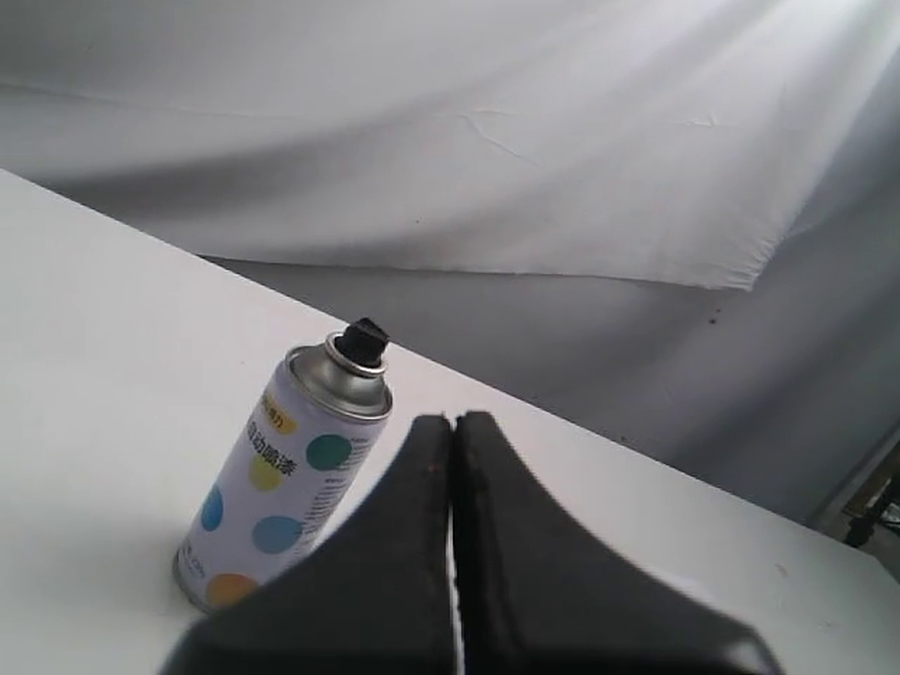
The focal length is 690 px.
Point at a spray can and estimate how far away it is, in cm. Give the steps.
Position in the image: (281, 484)
Edge pixels: (239, 438), (342, 496)
Size in the image = √((342 − 239)² + (496 − 438)²) = 118 px
Actual size ≈ 5.7 cm
Depth = focal length × actual size / size in the image = 690 × 5.7 / 118 = 33.3 cm
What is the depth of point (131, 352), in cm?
49.7
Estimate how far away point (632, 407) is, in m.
1.15
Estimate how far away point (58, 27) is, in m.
0.79
